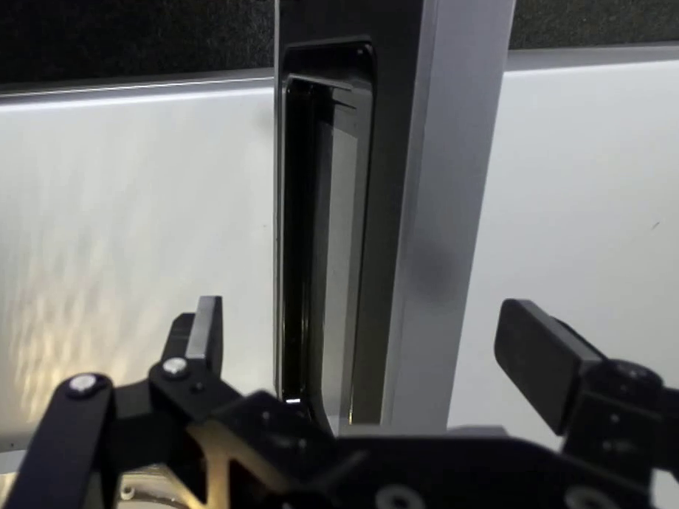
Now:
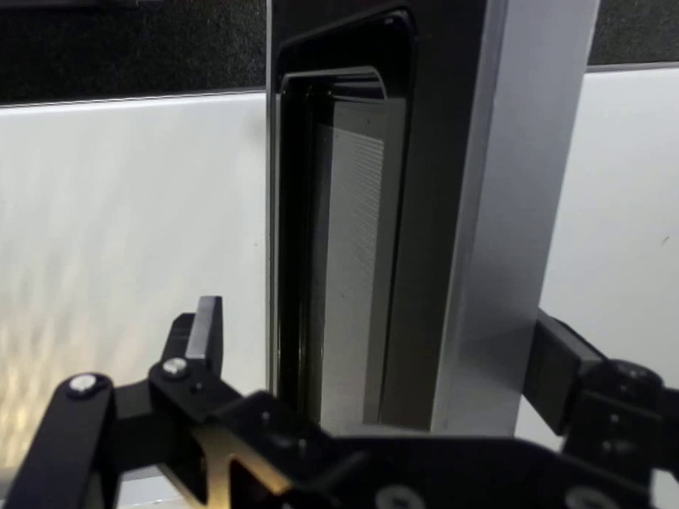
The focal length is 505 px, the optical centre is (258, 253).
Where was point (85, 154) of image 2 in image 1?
[111, 143]
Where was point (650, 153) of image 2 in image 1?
[642, 142]
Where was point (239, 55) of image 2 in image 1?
[258, 35]
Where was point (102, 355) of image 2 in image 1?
[126, 325]
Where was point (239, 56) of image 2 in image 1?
[258, 36]
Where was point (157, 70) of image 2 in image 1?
[178, 51]
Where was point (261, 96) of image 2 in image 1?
[270, 92]
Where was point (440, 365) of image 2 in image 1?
[391, 328]
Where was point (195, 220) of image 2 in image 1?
[210, 204]
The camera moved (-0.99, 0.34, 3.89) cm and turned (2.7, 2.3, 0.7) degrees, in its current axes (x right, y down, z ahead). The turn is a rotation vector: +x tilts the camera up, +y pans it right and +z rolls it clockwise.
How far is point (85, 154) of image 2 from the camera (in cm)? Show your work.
Same point in image 1: (111, 143)
Lens distortion: small
Corrected for the turn = (111, 143) rotated by (-2.7, -2.3, -0.7) degrees = (89, 168)
Parallax in y = 168 - 154 = 14 px
Pixels from centre = 168 - 253 = -85 px
Depth = (focal length * move down - pixels from centre * move ahead) / parallax = (505 * 0.34 - (-85) * 3.89) / 14 = (171.7 - (-330.65)) / 14 = 502.35 / 14 = 35.9 cm
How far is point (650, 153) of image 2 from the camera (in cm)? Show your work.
Same point in image 1: (642, 142)
Lens distortion: small
Corrected for the turn = (642, 142) rotated by (-2.7, -2.3, -0.7) degrees = (606, 165)
Parallax in x = 606 - 650 = -44 px
Pixels from centre = 606 - 258 = 348 px
Depth = (focal length * move right - pixels from centre * move ahead) / parallax = (505 * (-0.99) - 348 * 3.89) / (-44) = (-499.95 - 1353.72) / (-44) = -1853.67 / (-44) = 42.1 cm
